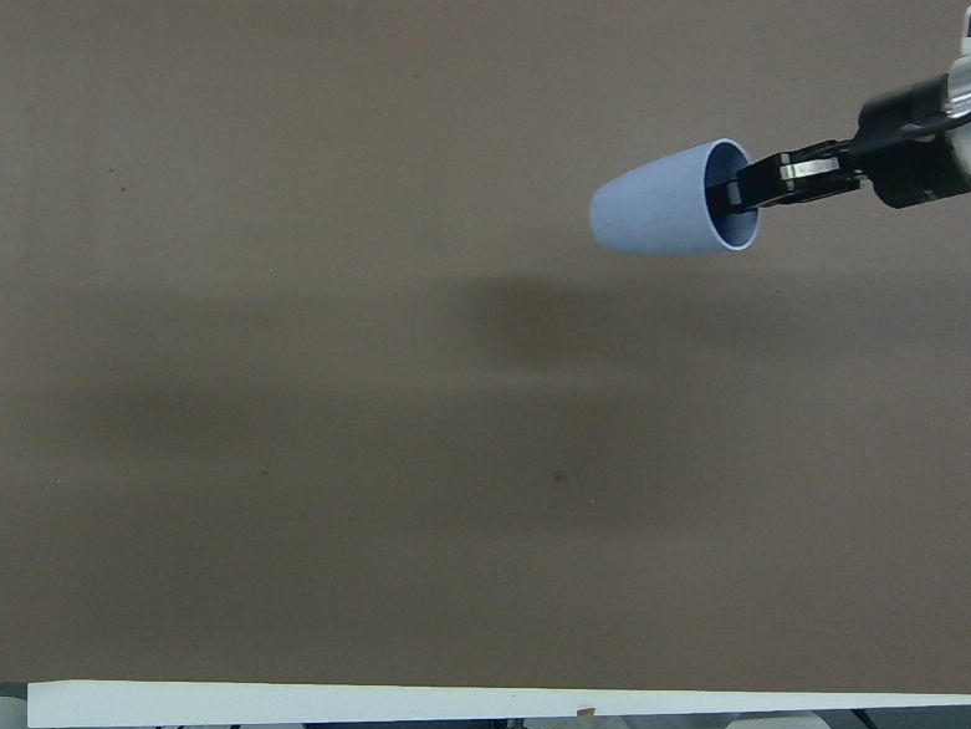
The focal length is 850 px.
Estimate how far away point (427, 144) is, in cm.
87.4
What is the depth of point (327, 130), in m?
0.870
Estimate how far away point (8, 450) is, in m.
0.831
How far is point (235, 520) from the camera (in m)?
0.836
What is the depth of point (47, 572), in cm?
81.7
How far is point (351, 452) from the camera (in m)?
0.841
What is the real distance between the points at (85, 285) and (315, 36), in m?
0.345
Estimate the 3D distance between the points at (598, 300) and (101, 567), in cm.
55.5
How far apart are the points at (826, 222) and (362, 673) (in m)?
0.641
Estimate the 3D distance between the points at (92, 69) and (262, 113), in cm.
18.1
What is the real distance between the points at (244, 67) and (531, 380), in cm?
43.5
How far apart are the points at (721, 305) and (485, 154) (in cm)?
28.2
